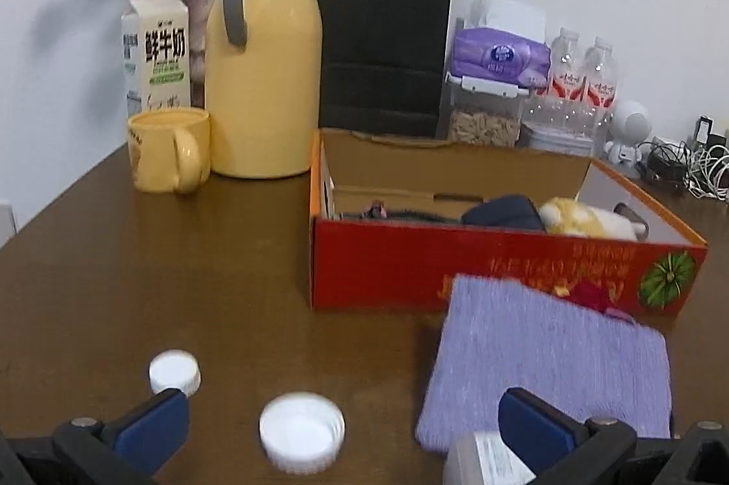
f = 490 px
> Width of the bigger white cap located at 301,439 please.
Close to 4.1 centimeters.
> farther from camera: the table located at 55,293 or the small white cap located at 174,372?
The farther one is the table.
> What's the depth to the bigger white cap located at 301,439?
The bigger white cap located at 301,439 sits about 21.6 centimeters away.
